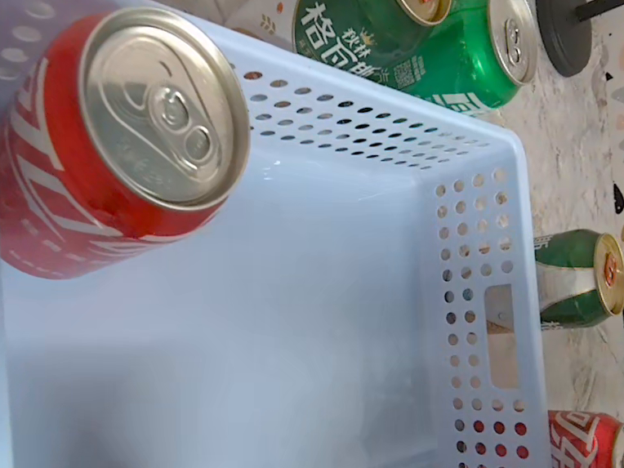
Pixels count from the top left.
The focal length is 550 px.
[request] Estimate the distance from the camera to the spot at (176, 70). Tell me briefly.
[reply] From the lens, the spot at (176, 70) is about 169mm away.
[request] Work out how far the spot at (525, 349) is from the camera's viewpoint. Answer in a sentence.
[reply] The distance from the camera to the spot at (525, 349) is 362mm.
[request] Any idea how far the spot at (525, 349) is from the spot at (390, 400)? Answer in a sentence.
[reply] A string stretched from the spot at (525, 349) to the spot at (390, 400) would measure 95mm.
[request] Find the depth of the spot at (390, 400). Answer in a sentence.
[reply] The photo places the spot at (390, 400) at a depth of 376mm.
